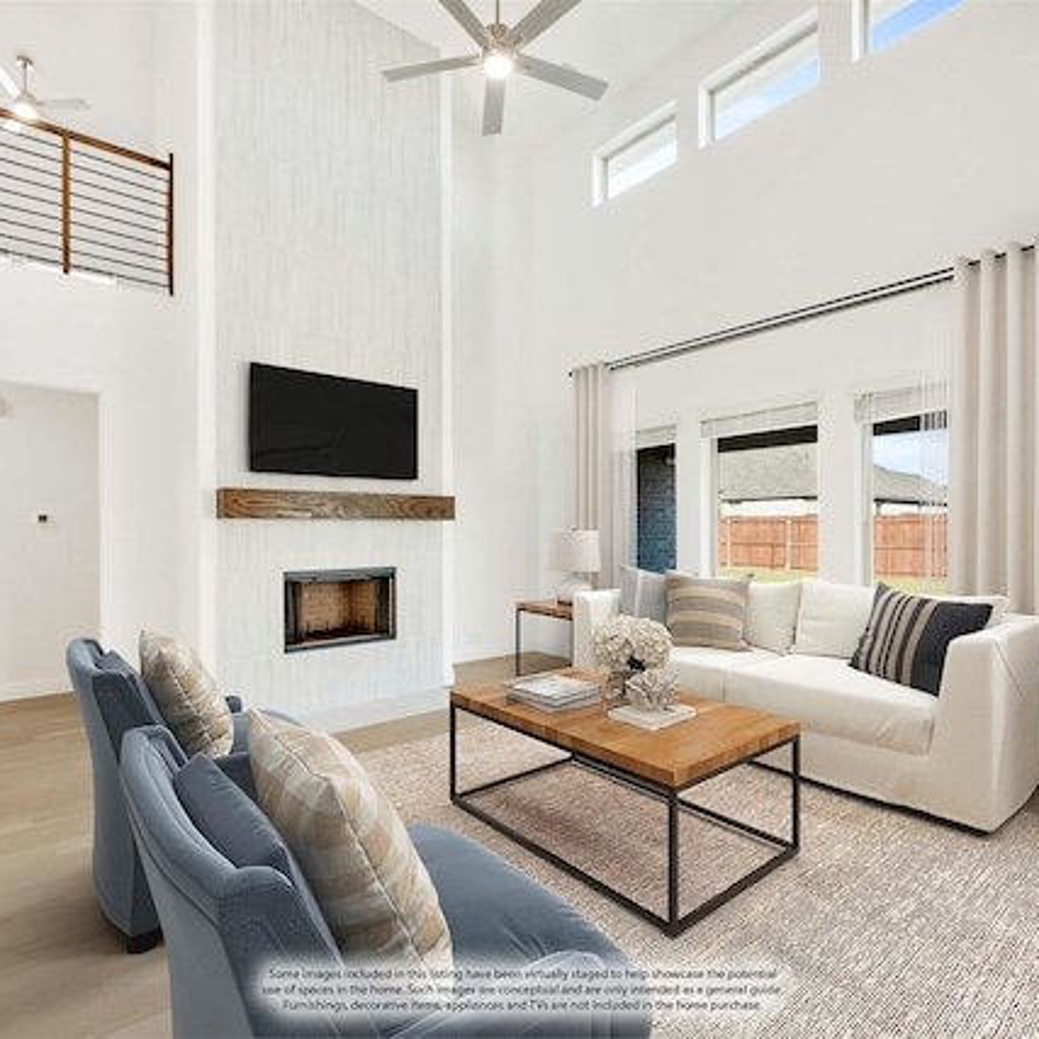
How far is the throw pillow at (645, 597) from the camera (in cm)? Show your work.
Opposite edges: (642, 568), (642, 617)
Physical size ≈ 30.4 cm
Apparent size = 617 - 568 = 49 px
Focal length ≈ 670 px
Distance from the camera = focal length × physical size / apparent size = 670 × 30.4 / 49 = 415.7 cm
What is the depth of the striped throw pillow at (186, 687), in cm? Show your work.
Opposite edges: (147, 630), (223, 757)
Physical size ≈ 42.2 cm
Apparent size = √((223 - 147)² + (757 - 630)²) = 148 px
Distance from the camera = focal length × physical size / apparent size = 670 × 42.2 / 148 = 191.0 cm
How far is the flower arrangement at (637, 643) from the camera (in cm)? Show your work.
Opposite edges: (591, 643), (672, 643)
Physical size ≈ 32.4 cm
Apparent size = 672 - 591 = 81 px
Distance from the camera = focal length × physical size / apparent size = 670 × 32.4 / 81 = 268.0 cm
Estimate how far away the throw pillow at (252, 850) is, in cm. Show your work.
Opposite edges: (172, 782), (332, 943)
Physical size ≈ 33.6 cm
Apparent size = √((332 - 172)² + (943 - 782)²) = 227 px
Distance from the camera = focal length × physical size / apparent size = 670 × 33.6 / 227 = 99.2 cm
